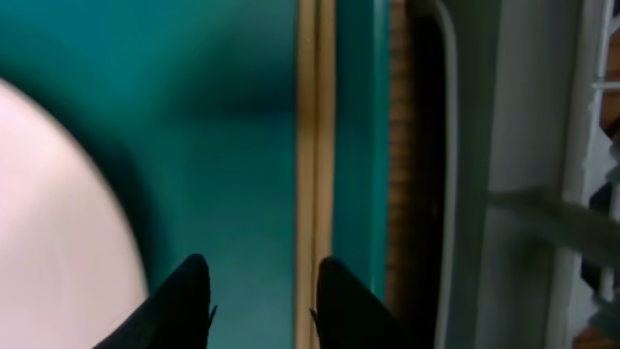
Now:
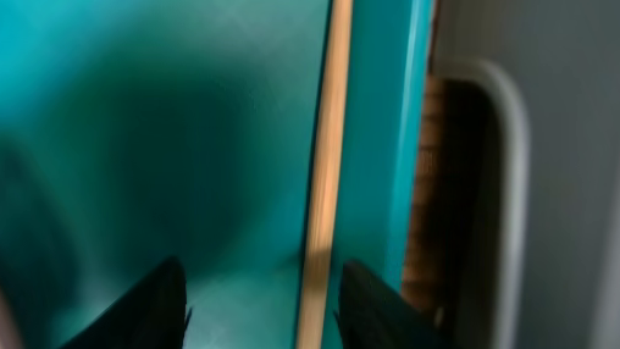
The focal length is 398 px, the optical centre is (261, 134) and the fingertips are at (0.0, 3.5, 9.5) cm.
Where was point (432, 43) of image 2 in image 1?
out of view
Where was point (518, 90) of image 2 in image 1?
[447, 9]
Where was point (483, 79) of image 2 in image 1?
[432, 9]
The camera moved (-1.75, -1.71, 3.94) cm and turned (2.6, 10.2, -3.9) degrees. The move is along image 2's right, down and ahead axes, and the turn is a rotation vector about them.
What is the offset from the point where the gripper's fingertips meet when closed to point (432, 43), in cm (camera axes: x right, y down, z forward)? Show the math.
Same point in image 1: out of view, so can't triangulate
Estimated depth ≈ 10.7 cm
Right of the camera = (x - centre x) × depth / focal length = (432 - 261) × 10.7 / 398 = 4.6 cm
Down from the camera = (y - centre y) × depth / focal length = (43 - 134) × 10.7 / 398 = -2.4 cm
From the fingertips = (right, down, depth) - fingertips = (4.6, -2.4, 10.7) - (0.0, 3.5, 9.5) = (4.6, -5.9, 1.2) cm
Between the fingers? no
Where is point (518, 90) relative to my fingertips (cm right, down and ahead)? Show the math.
Same point in image 1: (447, 9)
Lens distortion: small
Without the rotation = (447, 9) rotated by (-2.6, -10.2, 3.9) degrees = (372, 45)
Shift in x = 372 - 518 = -146 px
Pixels from centre = 372 - 261 = 111 px
Depth = (focal length × move right - pixels from centre × move ahead) / shift = (398 × (-1.75) - 111 × 3.94) / (-146) = (-696.5 - 437.34) / (-146) = -1133.84 / (-146) = 7.8 cm
Right of the camera = (x - centre x) × depth / focal length = (518 - 261) × 7.8 / 398 = 5.0 cm
Down from the camera = (y - centre y) × depth / focal length = (90 - 134) × 7.8 / 398 = -0.9 cm
From the fingertips = (right, down, depth) - fingertips = (5.0, -0.9, 7.8) - (0.0, 3.5, 9.5) = (5.0, -4.4, -1.7) cm
Between the fingers? no
